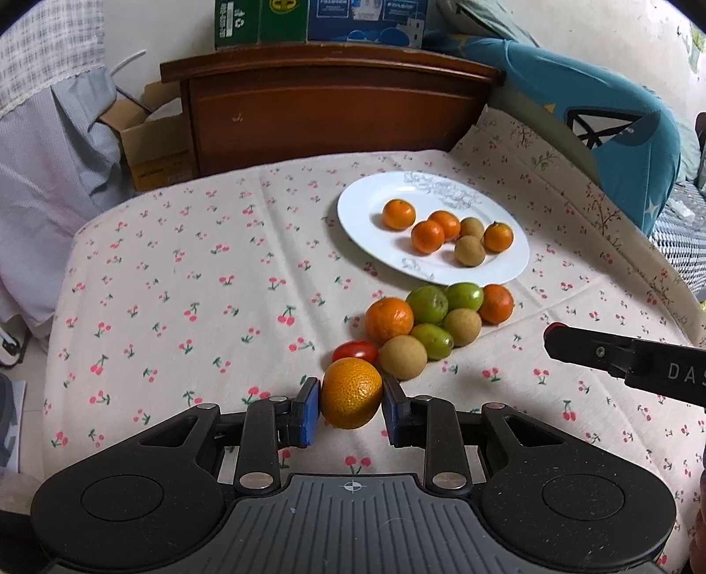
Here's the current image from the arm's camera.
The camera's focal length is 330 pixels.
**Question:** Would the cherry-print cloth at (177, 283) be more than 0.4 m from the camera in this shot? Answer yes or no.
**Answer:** No

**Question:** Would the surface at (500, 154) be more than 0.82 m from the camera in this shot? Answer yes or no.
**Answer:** No

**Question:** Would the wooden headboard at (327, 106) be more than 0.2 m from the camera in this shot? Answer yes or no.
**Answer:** Yes

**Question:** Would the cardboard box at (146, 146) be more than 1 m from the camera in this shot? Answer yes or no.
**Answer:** No

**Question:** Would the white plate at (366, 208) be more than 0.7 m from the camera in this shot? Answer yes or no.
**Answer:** No

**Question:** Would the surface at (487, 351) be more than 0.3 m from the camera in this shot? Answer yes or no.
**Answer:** No

